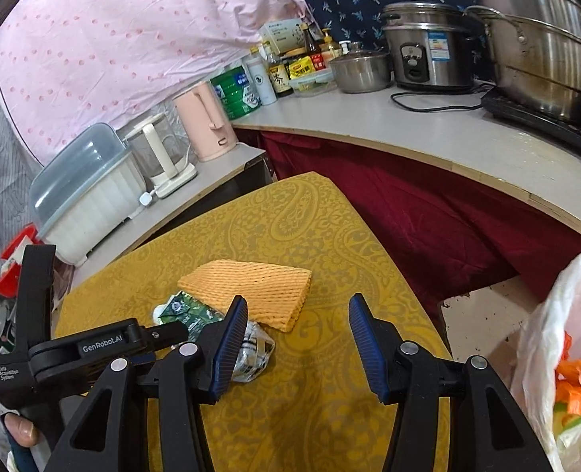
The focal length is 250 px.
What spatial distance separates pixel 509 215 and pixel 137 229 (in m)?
0.810

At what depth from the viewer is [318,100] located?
644 millimetres

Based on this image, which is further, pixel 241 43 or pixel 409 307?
pixel 241 43

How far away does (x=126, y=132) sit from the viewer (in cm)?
66.7

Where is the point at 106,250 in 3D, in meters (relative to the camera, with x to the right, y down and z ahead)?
(-0.512, 0.038, 0.544)

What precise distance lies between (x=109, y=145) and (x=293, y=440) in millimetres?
776

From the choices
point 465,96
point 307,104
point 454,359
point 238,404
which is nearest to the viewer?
point 238,404

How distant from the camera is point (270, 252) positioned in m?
0.290

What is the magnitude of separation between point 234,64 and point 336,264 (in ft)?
3.124

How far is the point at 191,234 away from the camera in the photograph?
0.378 metres

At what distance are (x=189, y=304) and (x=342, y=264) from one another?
16.4cm

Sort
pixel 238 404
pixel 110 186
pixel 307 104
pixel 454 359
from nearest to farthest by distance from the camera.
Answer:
pixel 238 404, pixel 454 359, pixel 110 186, pixel 307 104

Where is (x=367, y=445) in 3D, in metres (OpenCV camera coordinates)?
(0.052, 0.143, 0.117)

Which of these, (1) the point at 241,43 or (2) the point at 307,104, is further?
(1) the point at 241,43

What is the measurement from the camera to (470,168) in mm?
241

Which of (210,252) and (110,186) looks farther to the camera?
(110,186)

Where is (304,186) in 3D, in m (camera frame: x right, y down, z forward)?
(0.022, -0.077, 0.375)

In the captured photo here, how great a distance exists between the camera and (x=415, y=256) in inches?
23.49

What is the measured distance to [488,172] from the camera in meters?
0.224

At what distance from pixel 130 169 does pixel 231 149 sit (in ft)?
1.050

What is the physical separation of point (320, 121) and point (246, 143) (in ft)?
1.241

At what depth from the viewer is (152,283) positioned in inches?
12.76

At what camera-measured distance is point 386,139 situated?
1.147 feet
